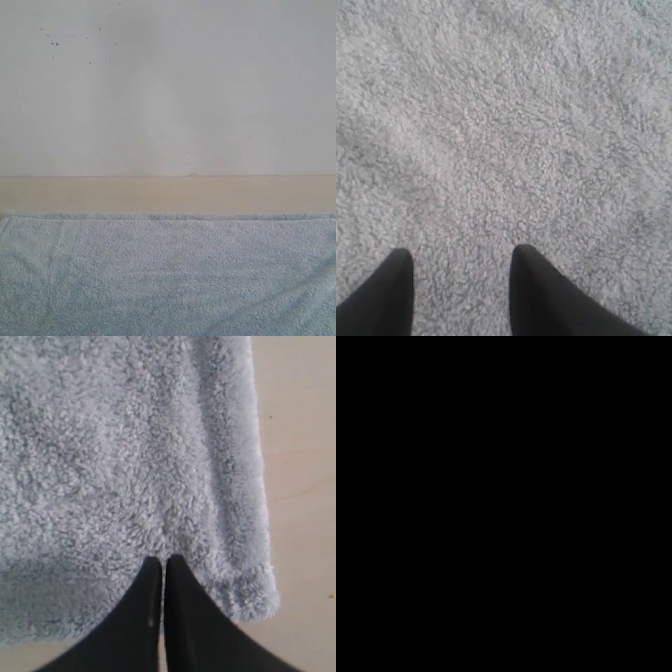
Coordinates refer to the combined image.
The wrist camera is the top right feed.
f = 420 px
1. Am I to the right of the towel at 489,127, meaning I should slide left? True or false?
False
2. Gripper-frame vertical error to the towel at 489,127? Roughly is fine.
Should be 31 mm up.
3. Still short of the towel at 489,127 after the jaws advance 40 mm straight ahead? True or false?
True
